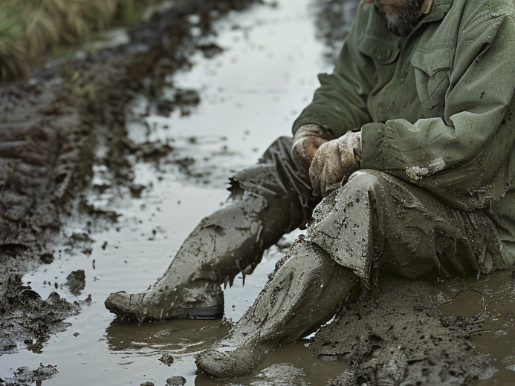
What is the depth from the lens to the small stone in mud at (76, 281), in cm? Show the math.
Edge pixels: (75, 270), (75, 295)
True span parallel to the image plane ≈ 10.8 cm
Span in pixels = 295 - 270 = 25 px
Focal length ≈ 760 px
Distance = focal length × true span / span in pixels = 760 × 10.8 / 25 = 328.3 cm
